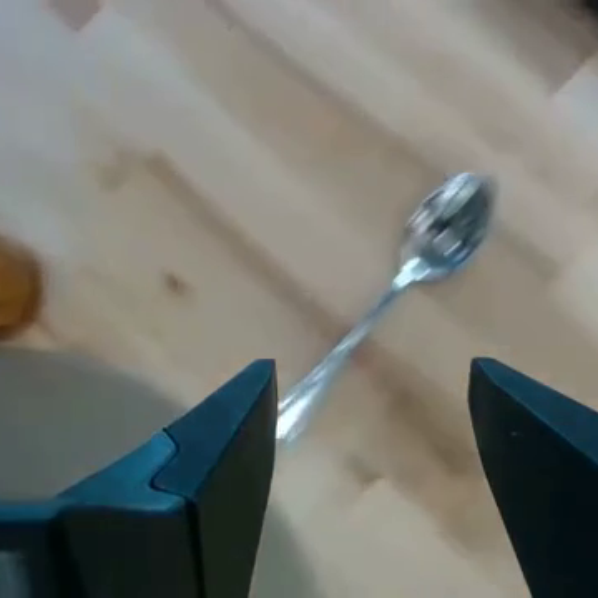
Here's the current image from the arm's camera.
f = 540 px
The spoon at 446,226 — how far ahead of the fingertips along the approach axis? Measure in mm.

184 millimeters

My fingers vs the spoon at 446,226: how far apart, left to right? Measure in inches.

1.9 inches right

